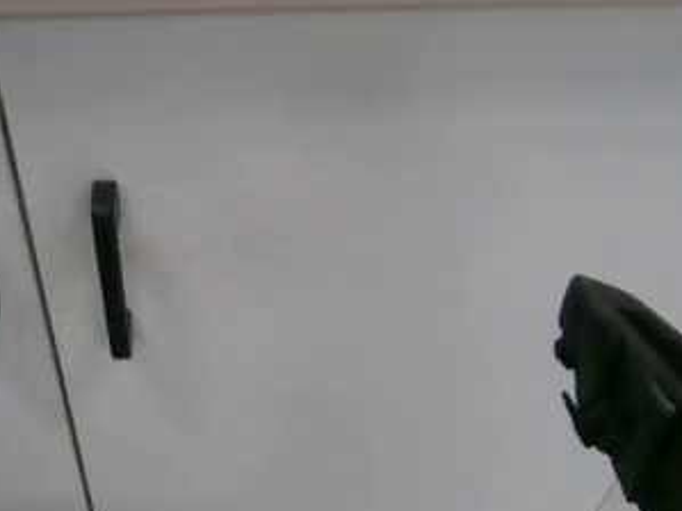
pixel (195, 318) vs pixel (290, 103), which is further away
pixel (195, 318)
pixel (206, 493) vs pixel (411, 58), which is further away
pixel (206, 493)
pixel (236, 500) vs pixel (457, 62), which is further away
pixel (236, 500)
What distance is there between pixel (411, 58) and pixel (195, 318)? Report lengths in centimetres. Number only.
17.0
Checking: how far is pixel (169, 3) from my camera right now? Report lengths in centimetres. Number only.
28.0
